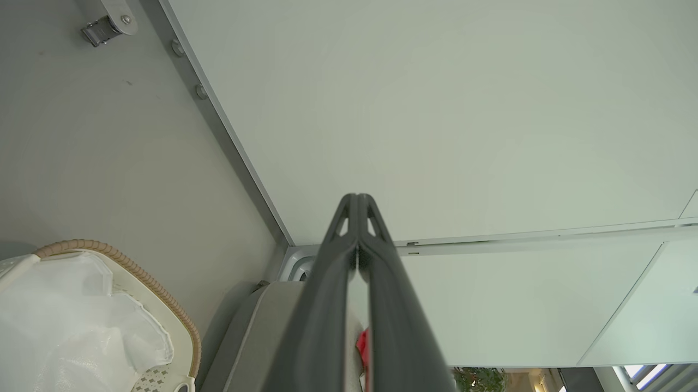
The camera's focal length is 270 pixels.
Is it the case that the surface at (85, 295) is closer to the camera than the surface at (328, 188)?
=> Yes
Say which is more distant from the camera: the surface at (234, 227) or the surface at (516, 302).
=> The surface at (516, 302)
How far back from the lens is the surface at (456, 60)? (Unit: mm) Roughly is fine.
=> 539 millimeters
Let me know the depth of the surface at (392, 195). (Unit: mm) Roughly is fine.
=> 771 millimeters
